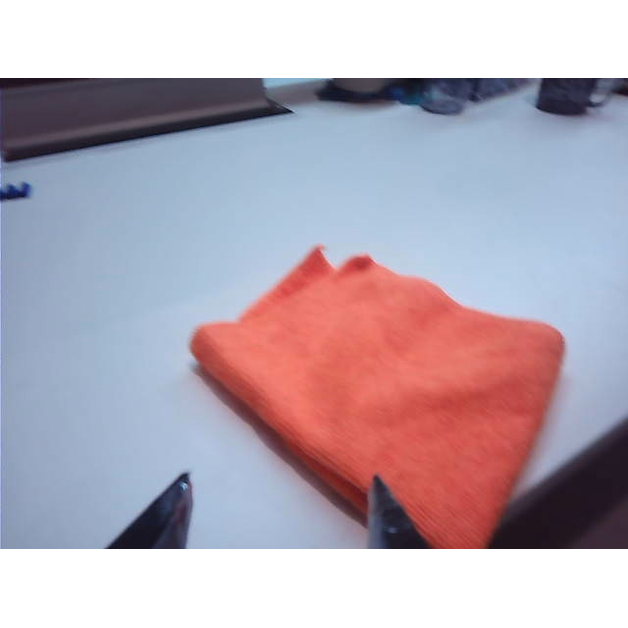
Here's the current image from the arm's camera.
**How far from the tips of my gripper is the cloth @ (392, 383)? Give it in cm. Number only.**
14.9

